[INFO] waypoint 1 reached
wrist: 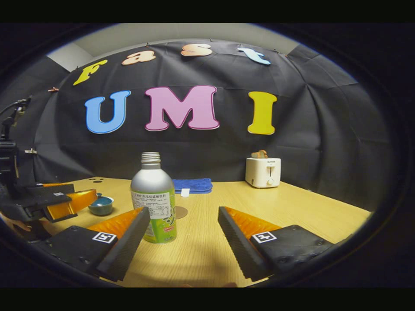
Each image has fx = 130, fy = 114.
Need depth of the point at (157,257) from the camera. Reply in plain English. Relative to the camera, the point at (157,257) sits at a depth of 12.9 centimeters.
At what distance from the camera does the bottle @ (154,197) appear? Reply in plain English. Along the camera's viewing axis, the bottle @ (154,197) is 16.3 centimeters out.
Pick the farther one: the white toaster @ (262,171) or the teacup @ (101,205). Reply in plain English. Between the white toaster @ (262,171) and the teacup @ (101,205), the object deeper in the scene is the white toaster.
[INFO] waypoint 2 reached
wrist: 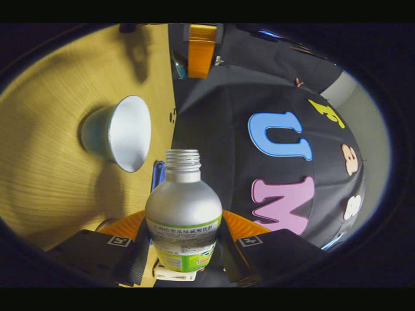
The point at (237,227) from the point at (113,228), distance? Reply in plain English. The point at (113,228) lies at a distance from the point at (237,227) of about 10.7 centimeters.
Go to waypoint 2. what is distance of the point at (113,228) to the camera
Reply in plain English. In camera coordinates, the point at (113,228) has a depth of 6.8 centimeters.
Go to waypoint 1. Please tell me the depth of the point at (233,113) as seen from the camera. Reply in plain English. The point at (233,113) has a depth from the camera of 65.1 centimeters.
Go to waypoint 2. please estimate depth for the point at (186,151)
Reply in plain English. The point at (186,151) is at a depth of 10.4 centimeters.
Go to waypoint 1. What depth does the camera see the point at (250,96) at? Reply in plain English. The estimated depth of the point at (250,96) from the camera is 64.1 centimeters.
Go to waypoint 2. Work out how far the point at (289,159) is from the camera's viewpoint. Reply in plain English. The camera depth at the point at (289,159) is 47.0 centimeters.
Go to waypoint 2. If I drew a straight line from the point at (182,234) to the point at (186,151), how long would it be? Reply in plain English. The point at (182,234) and the point at (186,151) sit about 7.5 centimeters from each other.
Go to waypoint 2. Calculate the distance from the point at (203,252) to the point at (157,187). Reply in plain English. The distance of the point at (203,252) from the point at (157,187) is about 8.6 centimeters.
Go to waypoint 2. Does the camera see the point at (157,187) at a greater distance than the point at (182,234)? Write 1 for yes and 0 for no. 1
